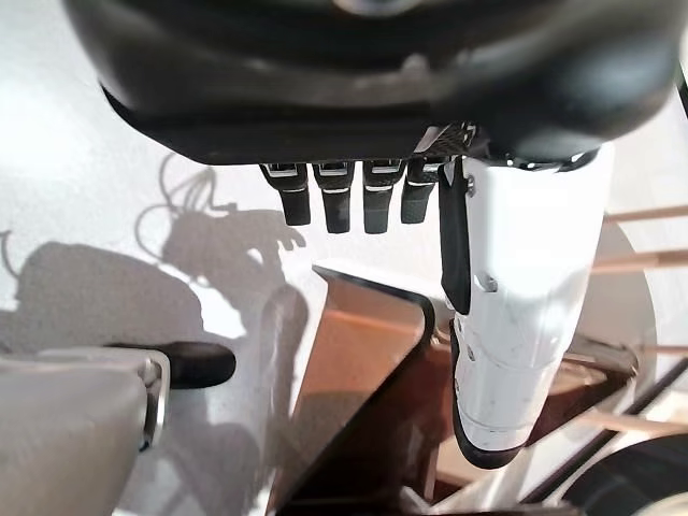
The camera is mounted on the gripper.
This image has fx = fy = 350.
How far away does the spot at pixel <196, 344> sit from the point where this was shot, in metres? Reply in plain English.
The spot at pixel <196, 344> sits 0.491 m from the camera.
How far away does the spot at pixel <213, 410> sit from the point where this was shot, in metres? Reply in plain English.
The spot at pixel <213, 410> sits 0.500 m from the camera.
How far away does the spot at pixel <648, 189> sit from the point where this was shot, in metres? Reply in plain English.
The spot at pixel <648, 189> sits 1.081 m from the camera.
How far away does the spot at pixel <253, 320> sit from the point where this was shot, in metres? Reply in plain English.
The spot at pixel <253, 320> sits 0.544 m from the camera.
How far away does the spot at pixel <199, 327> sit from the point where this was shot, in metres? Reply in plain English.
The spot at pixel <199, 327> sits 0.510 m from the camera.
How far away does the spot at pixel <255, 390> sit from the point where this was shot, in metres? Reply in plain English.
The spot at pixel <255, 390> sits 0.529 m from the camera.
